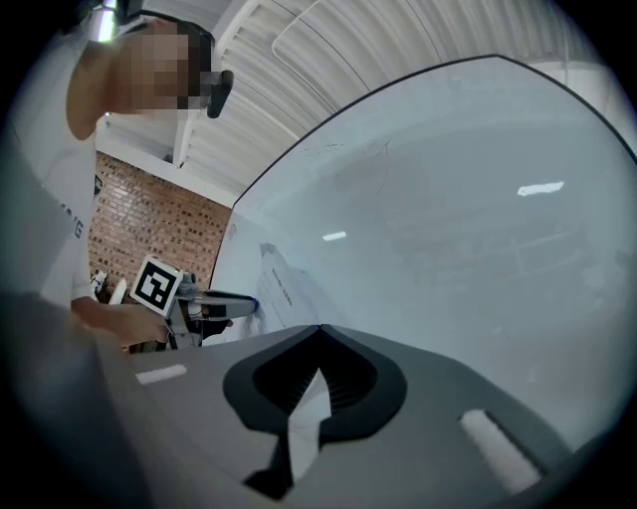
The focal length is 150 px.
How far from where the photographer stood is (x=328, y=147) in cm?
29.4

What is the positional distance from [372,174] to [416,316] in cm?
18.2

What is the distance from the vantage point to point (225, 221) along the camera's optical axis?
1.73 metres

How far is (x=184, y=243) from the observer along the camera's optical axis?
133.5 centimetres

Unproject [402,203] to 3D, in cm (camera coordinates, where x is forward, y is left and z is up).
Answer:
(14.9, -9.1, 5.4)

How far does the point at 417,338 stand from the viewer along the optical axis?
0.333 ft

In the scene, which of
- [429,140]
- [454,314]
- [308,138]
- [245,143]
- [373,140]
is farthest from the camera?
[245,143]

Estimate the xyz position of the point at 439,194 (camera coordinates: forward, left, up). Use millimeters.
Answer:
(123, -122, 59)

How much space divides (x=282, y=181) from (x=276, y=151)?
1.49 m

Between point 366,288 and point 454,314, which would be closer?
point 454,314

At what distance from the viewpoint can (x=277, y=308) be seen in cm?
22.9

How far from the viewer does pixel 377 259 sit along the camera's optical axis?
0.490ft

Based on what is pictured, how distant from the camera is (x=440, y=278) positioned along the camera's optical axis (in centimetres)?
10.5

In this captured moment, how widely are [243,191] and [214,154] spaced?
0.62 metres

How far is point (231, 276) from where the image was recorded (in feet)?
1.37

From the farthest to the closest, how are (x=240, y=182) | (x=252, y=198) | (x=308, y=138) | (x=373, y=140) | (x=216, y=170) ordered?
(x=240, y=182)
(x=216, y=170)
(x=252, y=198)
(x=308, y=138)
(x=373, y=140)

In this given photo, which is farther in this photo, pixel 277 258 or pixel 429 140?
pixel 277 258

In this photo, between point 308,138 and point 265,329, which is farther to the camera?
point 308,138

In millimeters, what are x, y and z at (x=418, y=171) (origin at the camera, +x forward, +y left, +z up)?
(145, -116, 95)

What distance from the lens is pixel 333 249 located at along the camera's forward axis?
0.632 ft

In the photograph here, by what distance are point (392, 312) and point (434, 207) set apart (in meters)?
0.11

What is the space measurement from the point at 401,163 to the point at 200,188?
2.24m

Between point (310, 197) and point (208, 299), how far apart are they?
0.25 m
